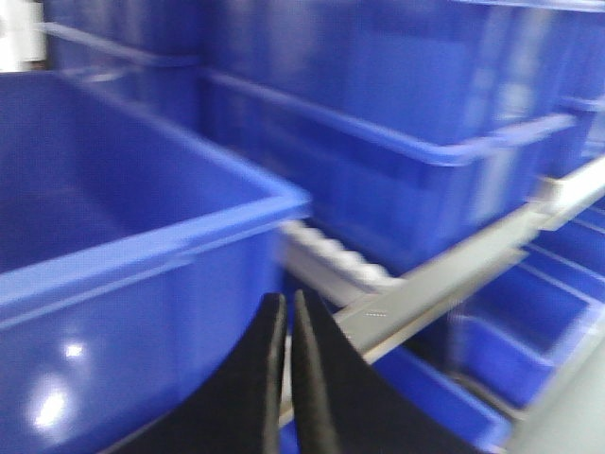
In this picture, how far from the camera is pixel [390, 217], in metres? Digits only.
0.59

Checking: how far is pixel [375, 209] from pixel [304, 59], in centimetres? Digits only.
21

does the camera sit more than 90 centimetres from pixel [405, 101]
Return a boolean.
false

